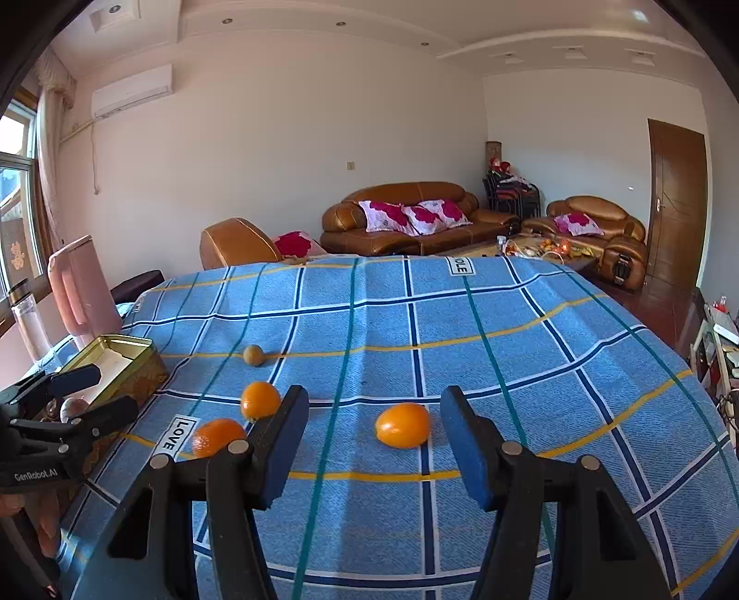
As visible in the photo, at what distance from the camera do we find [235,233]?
1309 mm

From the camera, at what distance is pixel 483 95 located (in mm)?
3170

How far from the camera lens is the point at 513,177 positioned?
3.148 meters

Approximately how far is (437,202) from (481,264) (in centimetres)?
270.9

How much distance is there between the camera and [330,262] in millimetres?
424

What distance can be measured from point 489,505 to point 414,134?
365.8 centimetres

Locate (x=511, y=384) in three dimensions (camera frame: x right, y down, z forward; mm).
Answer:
(129, 62, 236)

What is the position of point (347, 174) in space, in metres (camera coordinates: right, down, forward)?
(-0.265, -1.487, 2.666)

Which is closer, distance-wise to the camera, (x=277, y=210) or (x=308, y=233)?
(x=277, y=210)

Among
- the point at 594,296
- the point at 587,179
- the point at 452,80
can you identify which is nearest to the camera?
the point at 594,296

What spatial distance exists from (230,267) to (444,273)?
360 millimetres

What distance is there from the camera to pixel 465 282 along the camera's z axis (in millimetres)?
366

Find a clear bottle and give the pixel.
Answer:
(28, 318)

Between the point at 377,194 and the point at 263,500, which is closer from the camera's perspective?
the point at 263,500

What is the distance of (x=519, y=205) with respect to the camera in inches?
122.50

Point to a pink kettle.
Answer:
(83, 285)

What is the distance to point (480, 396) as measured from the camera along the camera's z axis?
9.28 inches

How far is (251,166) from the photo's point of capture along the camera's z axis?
2.135 metres

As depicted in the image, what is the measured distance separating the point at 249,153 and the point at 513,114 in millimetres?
3647
